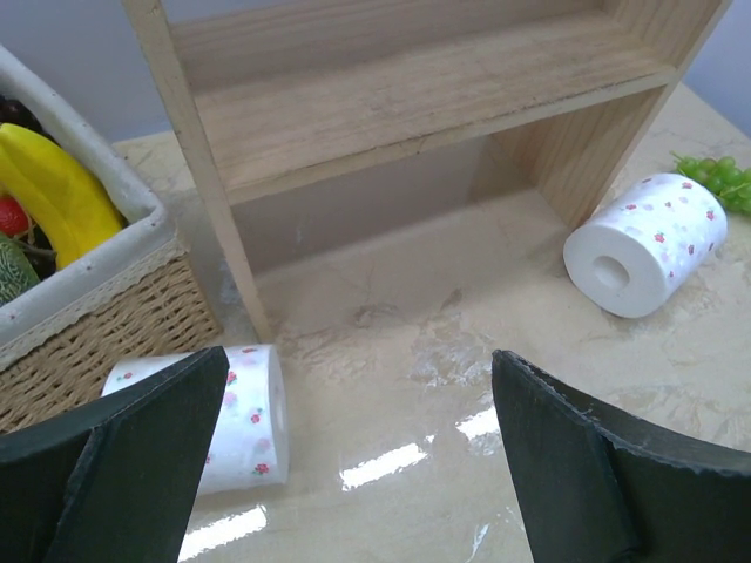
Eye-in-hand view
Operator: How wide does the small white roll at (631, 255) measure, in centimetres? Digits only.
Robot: 10.2
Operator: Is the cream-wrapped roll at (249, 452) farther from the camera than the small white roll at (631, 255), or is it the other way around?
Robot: small white roll
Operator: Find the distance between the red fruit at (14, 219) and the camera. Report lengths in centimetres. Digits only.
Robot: 39.5
